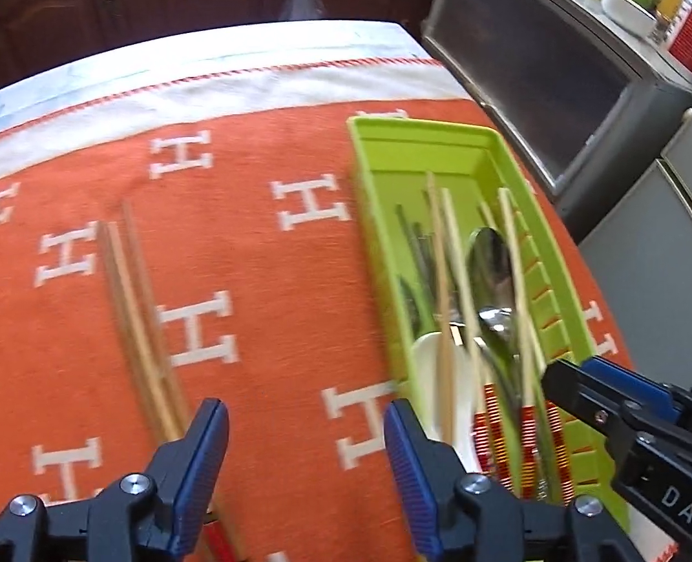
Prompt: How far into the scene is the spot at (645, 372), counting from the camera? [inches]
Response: 20.9

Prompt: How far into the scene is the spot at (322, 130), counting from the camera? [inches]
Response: 12.1

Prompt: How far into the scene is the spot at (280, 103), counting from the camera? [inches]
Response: 12.6

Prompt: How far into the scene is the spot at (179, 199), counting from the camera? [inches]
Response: 10.1

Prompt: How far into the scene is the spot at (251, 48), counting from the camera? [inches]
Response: 14.7

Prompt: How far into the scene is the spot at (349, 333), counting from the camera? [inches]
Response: 9.0

